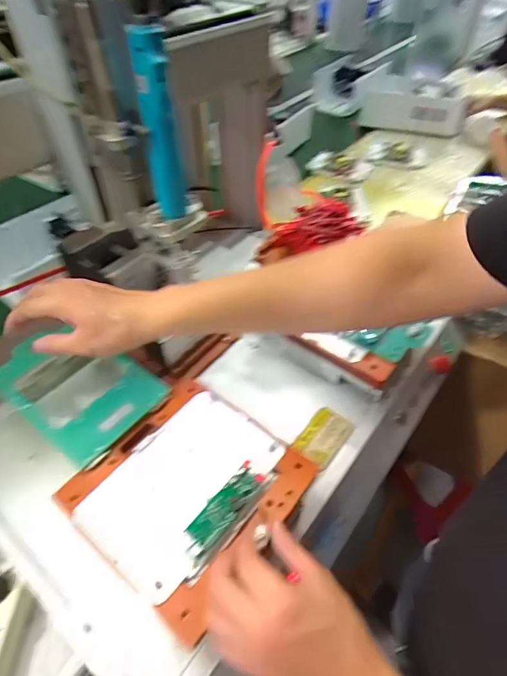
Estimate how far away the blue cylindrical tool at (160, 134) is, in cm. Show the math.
Opposite edges: (143, 24), (173, 219)
Real span across the line of sight: about 20.1 cm
Span in pixels = sqrt((173 - 143)^2 + (219 - 24)^2) = 197 px
Focal length: about 400 px
Distance from the camera = focal length * real span / span in pixels = 400 * 20.1 / 197 = 40.8 cm
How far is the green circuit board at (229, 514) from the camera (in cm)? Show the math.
Opposite edges: (272, 474), (186, 581)
Real span across the line of sight: about 13.4 cm
Span in pixels = sqrt((272 - 186)^2 + (581 - 474)^2) = 137 px
Distance from the camera = focal length * real span / span in pixels = 400 * 13.4 / 137 = 39.1 cm
